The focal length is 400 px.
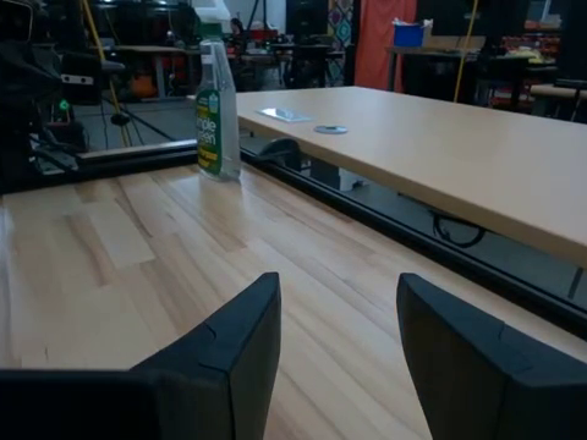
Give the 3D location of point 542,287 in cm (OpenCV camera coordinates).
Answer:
(23.7, 6.5, 37.2)

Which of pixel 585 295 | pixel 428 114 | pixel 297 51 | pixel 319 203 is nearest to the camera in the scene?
pixel 585 295

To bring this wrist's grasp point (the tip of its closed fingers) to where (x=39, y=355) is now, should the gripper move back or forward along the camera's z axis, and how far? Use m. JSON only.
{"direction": "forward", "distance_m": 0.191}

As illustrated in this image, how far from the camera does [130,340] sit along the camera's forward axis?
316mm

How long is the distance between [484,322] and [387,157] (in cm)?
62.8

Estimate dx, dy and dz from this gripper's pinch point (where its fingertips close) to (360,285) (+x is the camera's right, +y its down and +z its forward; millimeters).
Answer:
(54, 46, 286)

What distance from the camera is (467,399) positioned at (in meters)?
0.068

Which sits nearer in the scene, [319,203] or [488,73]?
[319,203]

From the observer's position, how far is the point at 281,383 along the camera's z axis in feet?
0.918

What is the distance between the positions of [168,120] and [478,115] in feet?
10.249

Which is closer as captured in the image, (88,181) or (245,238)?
(245,238)

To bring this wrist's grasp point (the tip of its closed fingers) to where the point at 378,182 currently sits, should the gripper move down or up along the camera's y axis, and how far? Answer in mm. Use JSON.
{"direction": "up", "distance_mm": 78}

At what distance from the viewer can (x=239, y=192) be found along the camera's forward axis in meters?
0.624

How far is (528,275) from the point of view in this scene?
0.417m

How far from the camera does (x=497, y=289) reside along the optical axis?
15.19 inches

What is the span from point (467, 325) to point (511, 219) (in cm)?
44.7

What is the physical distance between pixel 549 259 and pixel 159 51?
16.260 ft

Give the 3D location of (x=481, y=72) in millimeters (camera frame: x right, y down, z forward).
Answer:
(1146, -900, 2394)

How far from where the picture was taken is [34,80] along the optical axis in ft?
1.371

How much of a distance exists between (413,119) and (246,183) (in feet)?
1.764

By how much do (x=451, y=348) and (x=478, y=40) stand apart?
2.749 meters

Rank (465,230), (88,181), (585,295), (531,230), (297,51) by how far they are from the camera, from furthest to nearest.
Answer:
(297,51), (88,181), (465,230), (531,230), (585,295)

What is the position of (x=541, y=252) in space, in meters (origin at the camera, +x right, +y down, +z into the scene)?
(0.278, 0.036, 0.438)

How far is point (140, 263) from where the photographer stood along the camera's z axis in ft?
1.390

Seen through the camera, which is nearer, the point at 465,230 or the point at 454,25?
the point at 465,230

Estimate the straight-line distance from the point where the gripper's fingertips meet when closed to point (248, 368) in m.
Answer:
0.043

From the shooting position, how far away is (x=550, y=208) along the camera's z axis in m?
0.482
